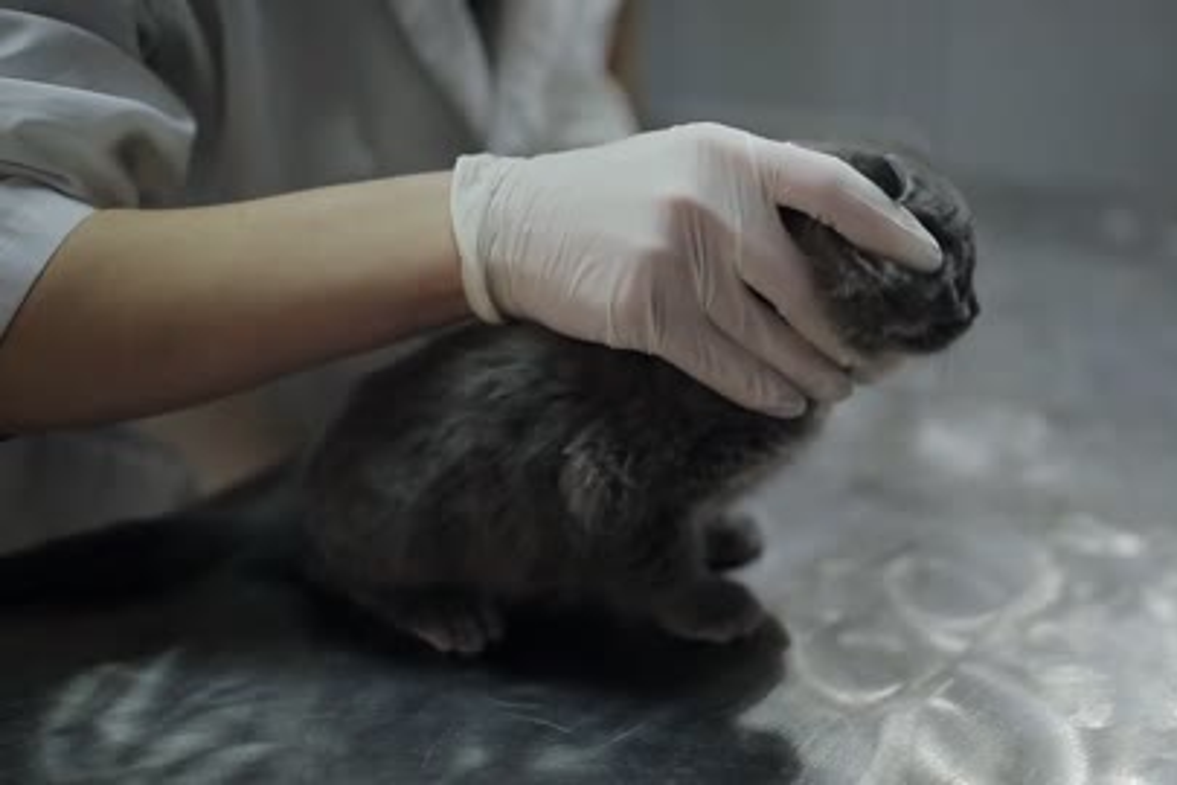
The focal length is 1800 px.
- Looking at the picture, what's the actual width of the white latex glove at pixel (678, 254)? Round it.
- 9 centimeters
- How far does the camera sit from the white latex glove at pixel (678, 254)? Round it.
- 66 centimeters
